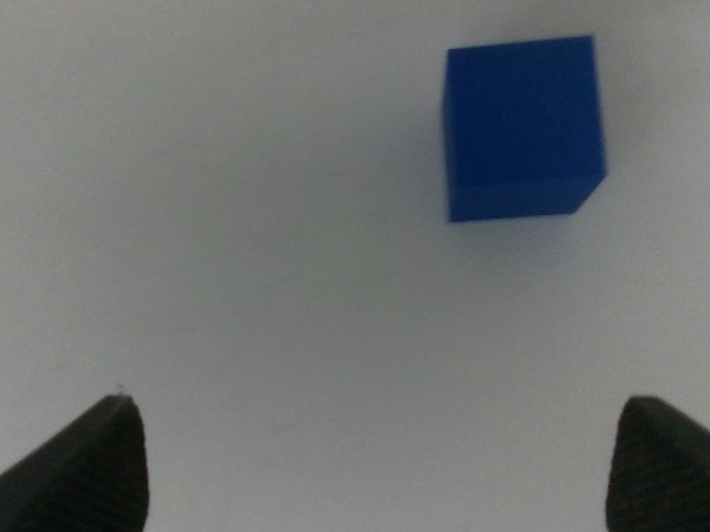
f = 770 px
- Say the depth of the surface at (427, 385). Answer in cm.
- about 30.3 cm
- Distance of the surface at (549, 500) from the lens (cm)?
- about 29.6 cm
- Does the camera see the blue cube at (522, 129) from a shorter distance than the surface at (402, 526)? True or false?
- true
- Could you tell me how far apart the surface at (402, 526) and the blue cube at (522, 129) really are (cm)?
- about 15.5 cm
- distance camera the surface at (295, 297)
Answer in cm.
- about 31.0 cm
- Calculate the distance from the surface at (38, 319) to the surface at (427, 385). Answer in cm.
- about 16.1 cm
